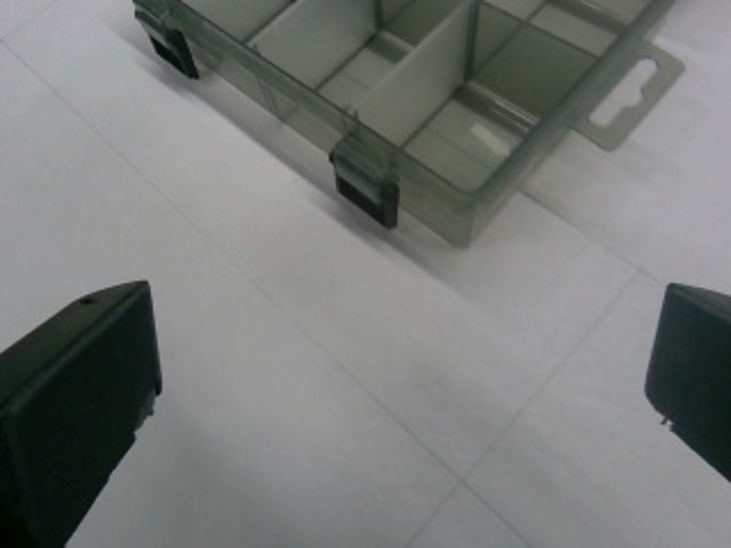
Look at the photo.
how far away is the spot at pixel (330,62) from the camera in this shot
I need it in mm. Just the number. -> 208
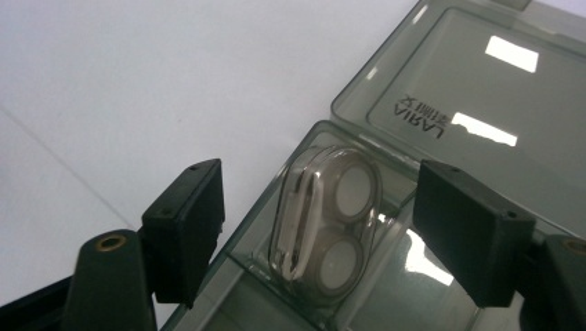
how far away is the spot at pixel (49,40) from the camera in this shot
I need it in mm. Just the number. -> 210
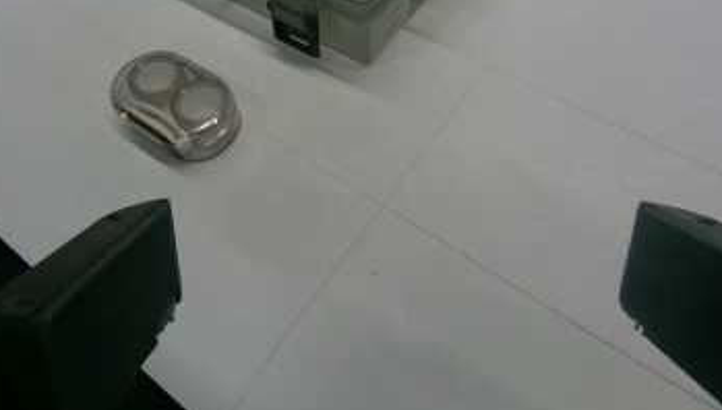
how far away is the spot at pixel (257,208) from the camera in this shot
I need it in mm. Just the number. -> 200
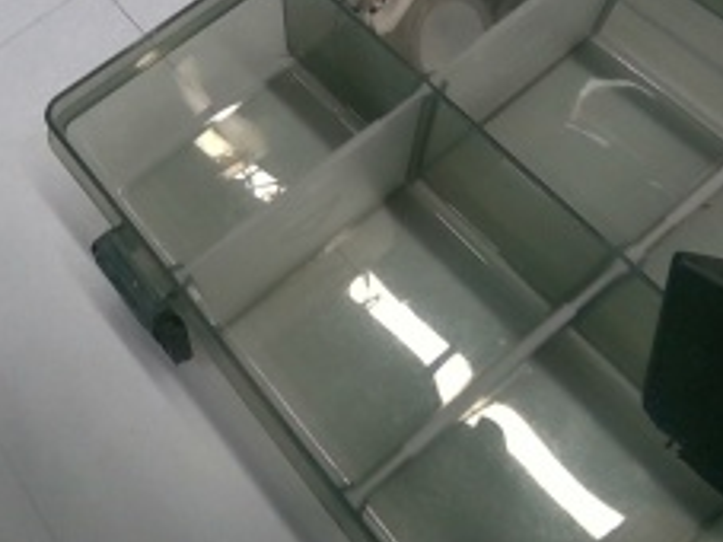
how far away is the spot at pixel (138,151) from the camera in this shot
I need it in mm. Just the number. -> 176
